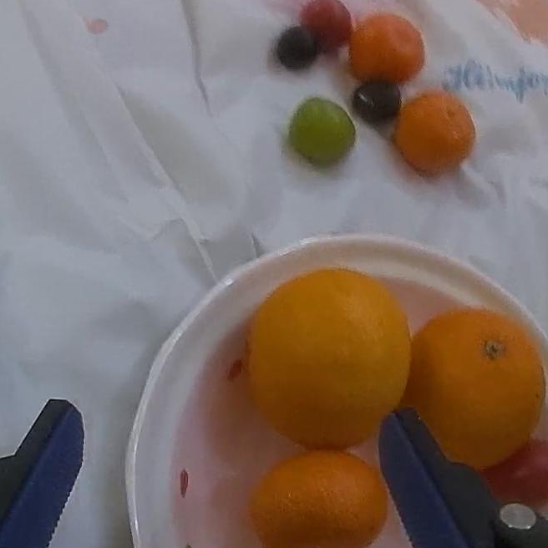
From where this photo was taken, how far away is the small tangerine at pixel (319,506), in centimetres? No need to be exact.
15 cm
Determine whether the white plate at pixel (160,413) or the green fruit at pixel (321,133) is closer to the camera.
the white plate
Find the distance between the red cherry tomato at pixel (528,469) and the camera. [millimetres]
172 mm
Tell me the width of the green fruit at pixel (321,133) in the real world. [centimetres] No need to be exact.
3 cm
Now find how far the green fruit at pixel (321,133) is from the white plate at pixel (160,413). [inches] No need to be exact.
6 in
